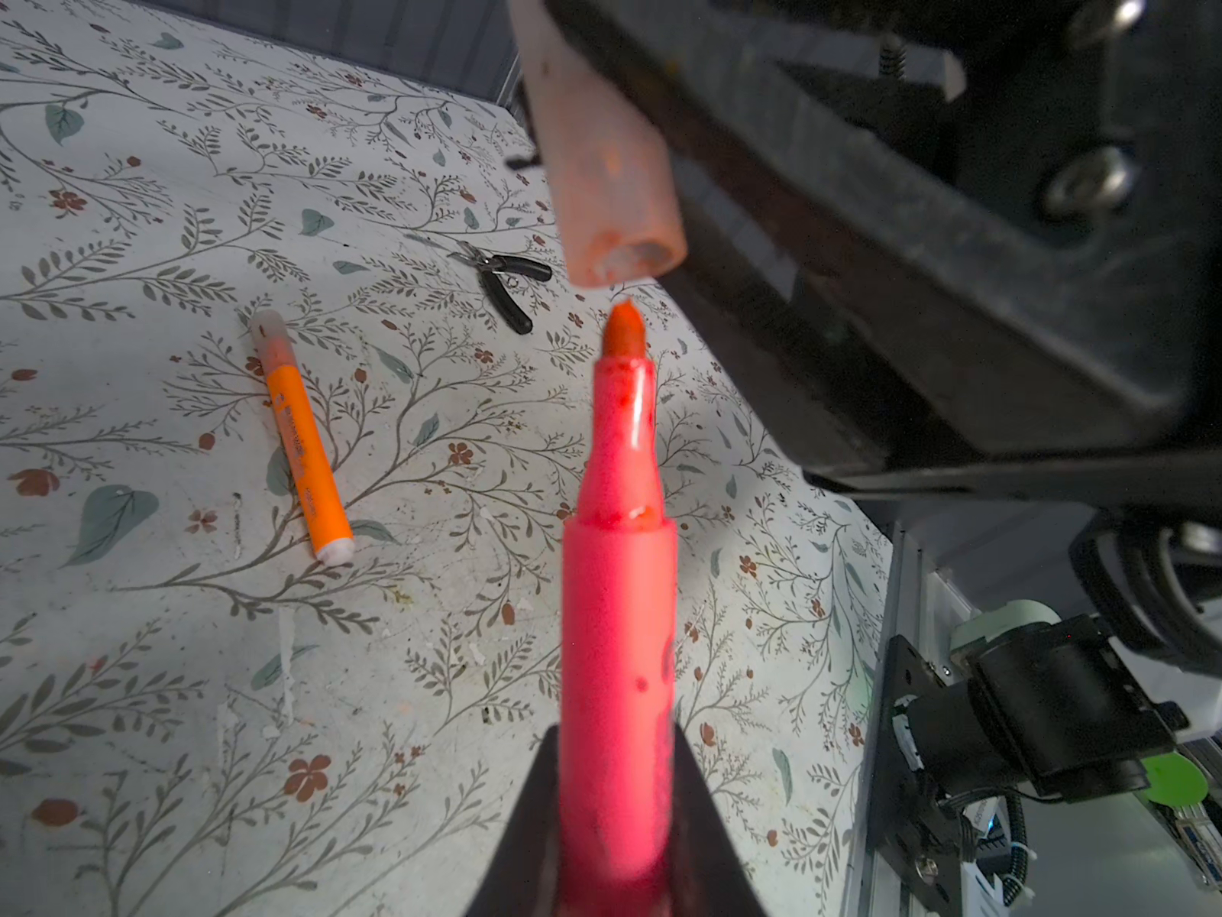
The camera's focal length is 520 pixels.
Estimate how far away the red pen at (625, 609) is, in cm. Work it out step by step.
Actual size: about 1.4 cm
Edges: (563, 608), (674, 610)
Apparent size = sqrt((674 - 563)^2 + (610 - 608)^2) = 111 px
Distance = focal length * actual size / apparent size = 520 * 1.4 / 111 = 6.6 cm
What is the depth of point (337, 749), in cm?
18.9
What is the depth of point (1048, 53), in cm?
6.6
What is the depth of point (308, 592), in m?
0.213
